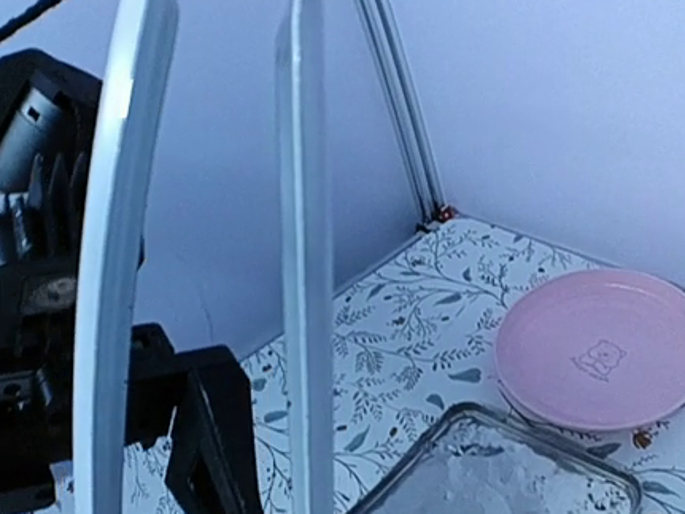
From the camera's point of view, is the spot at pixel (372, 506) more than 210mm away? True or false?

True.

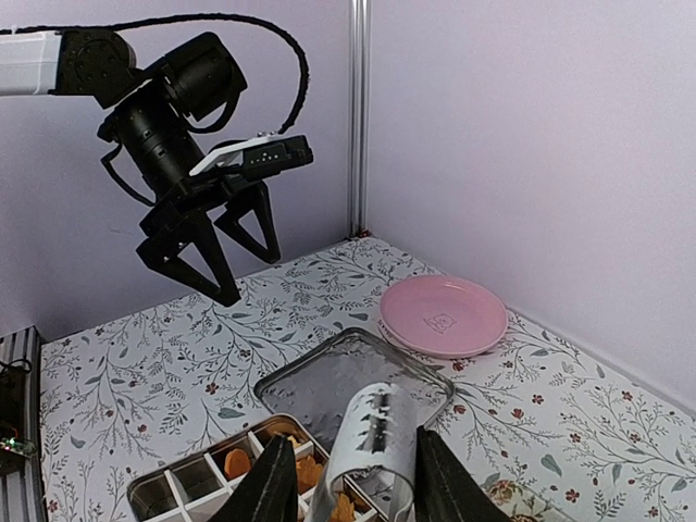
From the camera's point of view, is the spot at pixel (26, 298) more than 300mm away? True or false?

True.

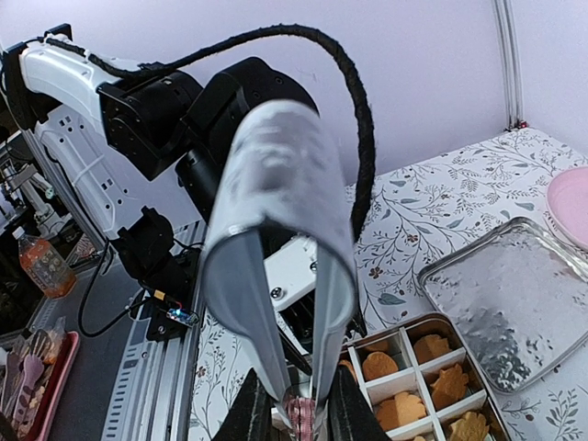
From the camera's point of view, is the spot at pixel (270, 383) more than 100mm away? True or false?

False.

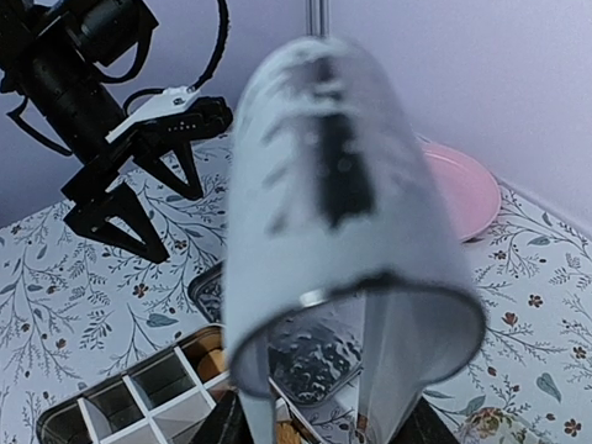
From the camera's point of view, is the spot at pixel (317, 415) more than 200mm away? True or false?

True.

